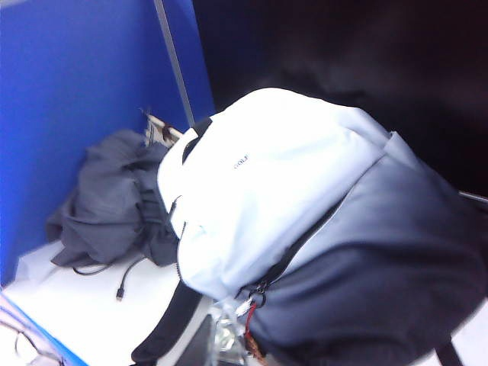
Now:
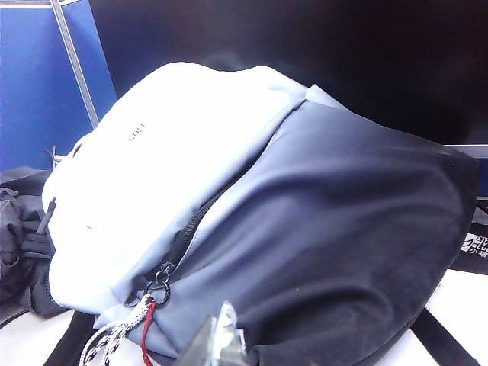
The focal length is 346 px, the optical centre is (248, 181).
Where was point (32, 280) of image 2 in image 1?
[149, 236]
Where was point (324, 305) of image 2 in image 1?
[371, 341]
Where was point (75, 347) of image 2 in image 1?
[188, 297]
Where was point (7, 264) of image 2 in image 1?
[136, 231]
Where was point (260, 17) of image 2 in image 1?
[356, 58]
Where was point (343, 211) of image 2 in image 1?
[396, 272]
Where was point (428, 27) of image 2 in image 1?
out of view
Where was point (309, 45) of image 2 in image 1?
[397, 94]
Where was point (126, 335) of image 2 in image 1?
[236, 320]
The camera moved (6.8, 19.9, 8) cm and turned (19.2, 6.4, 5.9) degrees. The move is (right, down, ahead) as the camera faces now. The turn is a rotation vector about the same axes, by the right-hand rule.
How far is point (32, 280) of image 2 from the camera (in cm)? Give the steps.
In image 1: (149, 236)
Lens distortion: small
With the camera's turn undone = (149, 236) rotated by (-19.2, -6.4, -5.9) degrees = (103, 387)
Parallax in y = 387 - 280 = 107 px
Pixels from centre = 387 - 181 = 206 px
Depth = (focal length * move down - pixels from centre * move ahead) / parallax = (346 * 19.9 - 206 * 8) / 107 = (6885.4 - 1648) / 107 = 5237.4 / 107 = 48.9 cm
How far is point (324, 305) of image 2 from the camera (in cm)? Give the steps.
In image 1: (371, 341)
Lens distortion: small
With the camera's turn undone = (371, 341) rotated by (-19.2, -6.4, -5.9) degrees = (378, 487)
Parallax in y = 487 - 305 = 182 px
Pixels from centre = 487 - 181 = 306 px
Depth = (focal length * move down - pixels from centre * move ahead) / parallax = (346 * 19.9 - 306 * 8) / 182 = (6885.4 - 2448) / 182 = 4437.4 / 182 = 24.4 cm
